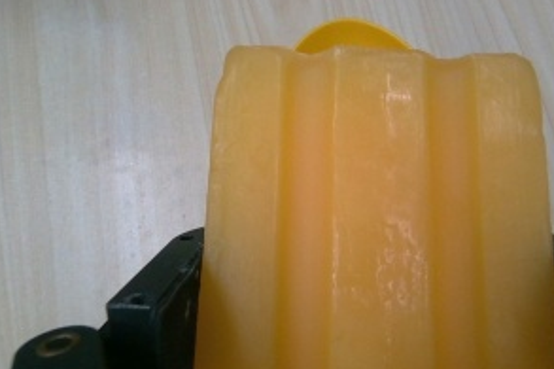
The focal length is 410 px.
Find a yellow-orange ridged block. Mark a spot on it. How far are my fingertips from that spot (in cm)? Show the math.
Where the fingertips would meet: pixel (360, 250), depth ≈ 11.2 cm
Yellow-orange ridged block: pixel (380, 333), depth ≈ 7.2 cm
Forward = object depth - fingertip depth = 7.2 - 11.2 = -4.0 cm
Right of the fingertips ≈ 0.0 cm
Down from the fingertips ≈ 1.2 cm
Total distance = √(forward² + right² + down²) = √((-4.0)² + 0.0² + 1.2²) = 4.2 cm
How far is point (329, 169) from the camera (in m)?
0.077
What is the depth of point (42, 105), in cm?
21.6
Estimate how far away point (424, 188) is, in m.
0.077
